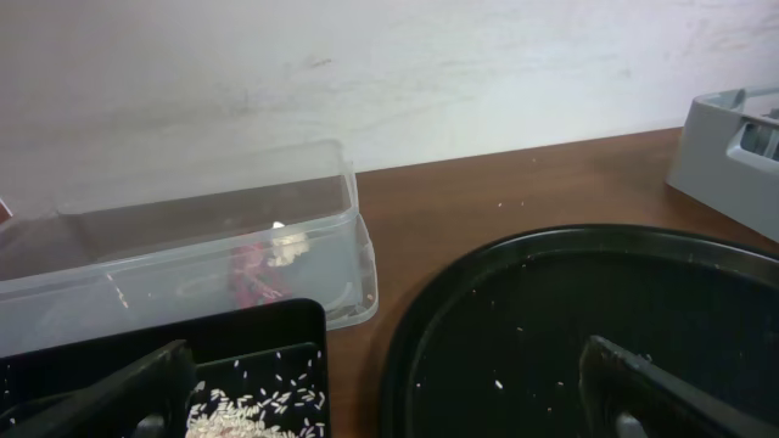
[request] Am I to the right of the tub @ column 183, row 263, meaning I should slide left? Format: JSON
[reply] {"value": true}
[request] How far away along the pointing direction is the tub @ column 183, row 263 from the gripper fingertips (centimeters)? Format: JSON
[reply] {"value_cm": 17.1}
